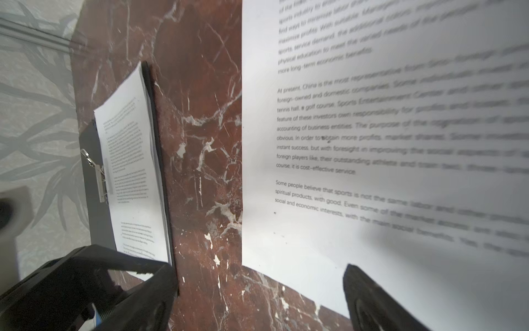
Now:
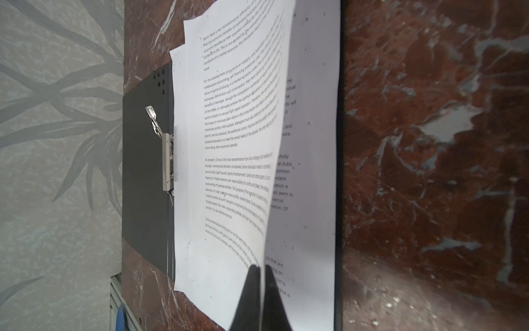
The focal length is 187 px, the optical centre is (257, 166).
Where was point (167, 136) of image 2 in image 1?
[98, 166]
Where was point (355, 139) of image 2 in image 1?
[164, 159]
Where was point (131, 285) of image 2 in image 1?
hidden
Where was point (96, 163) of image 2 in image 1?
[65, 192]
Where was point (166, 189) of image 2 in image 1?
[102, 201]
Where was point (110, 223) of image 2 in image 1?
[83, 240]
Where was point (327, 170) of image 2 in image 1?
[157, 175]
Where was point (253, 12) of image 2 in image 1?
[126, 92]
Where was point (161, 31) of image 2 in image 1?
[93, 91]
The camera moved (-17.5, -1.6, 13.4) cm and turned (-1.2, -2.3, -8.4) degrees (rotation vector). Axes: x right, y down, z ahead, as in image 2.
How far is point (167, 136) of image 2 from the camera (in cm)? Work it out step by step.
Match in image 1: (98, 166)
Lens distortion: small
Corrected for the turn = (98, 166) rotated by (1.2, 2.3, 8.4) degrees = (112, 140)
Parallax in x = 112 − 167 = -55 px
Pixels from centre = 112 − 257 = -145 px
Depth = (focal length × move right − pixels from centre × move ahead) ÷ parallax = (187 × (-17.5) − (-145) × 13.4) ÷ (-55) = (-3272.5 − (-1943)) ÷ (-55) = -1329.5 ÷ (-55) = 24.2 cm
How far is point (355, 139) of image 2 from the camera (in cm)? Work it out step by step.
Match in image 1: (164, 159)
Lens distortion: small
Corrected for the turn = (164, 159) rotated by (1.2, 2.3, 8.4) degrees = (175, 143)
Parallax in x = 175 − 355 = -180 px
Pixels from centre = 175 − 257 = -82 px
Depth = (focal length × move right − pixels from centre × move ahead) ÷ parallax = (187 × (-17.5) − (-82) × 13.4) ÷ (-180) = (-3272.5 − (-1098.8)) ÷ (-180) = -2173.7 ÷ (-180) = 12.1 cm
